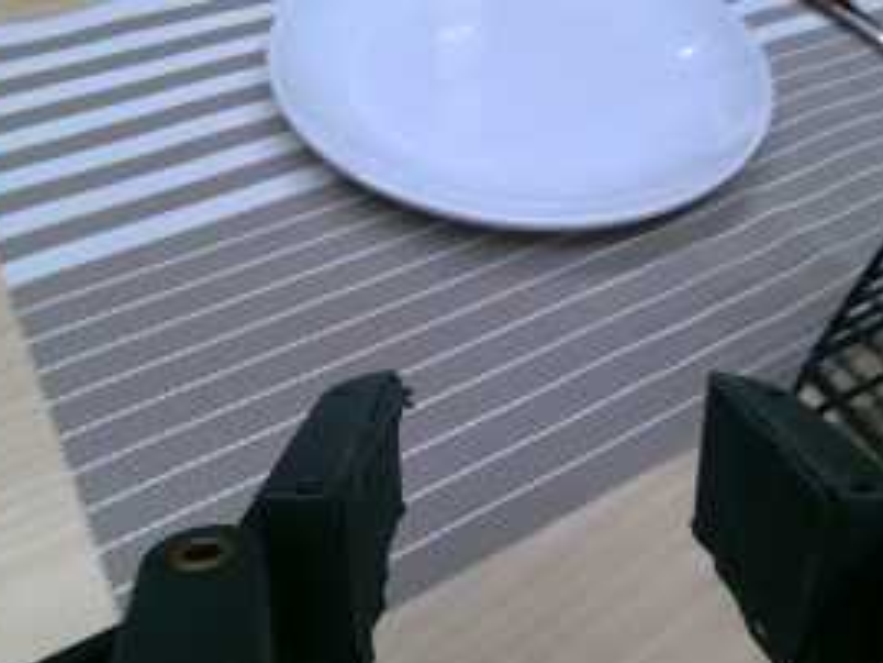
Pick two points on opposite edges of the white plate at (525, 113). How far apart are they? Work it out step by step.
Physical span ≈ 18.2 cm
Edges: (284, 115), (769, 115)
Span in pixels = 769 − 284 = 485 px
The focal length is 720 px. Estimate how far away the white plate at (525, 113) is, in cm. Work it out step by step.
Depth = focal length × physical span / span in pixels = 720 × 18.2 / 485 = 27.0 cm
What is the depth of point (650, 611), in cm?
18.6
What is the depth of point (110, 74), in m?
0.290
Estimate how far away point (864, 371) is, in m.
0.231
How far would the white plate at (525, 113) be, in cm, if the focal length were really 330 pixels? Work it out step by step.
Depth = focal length × physical span / span in pixels = 330 × 18.2 / 485 = 12.4 cm
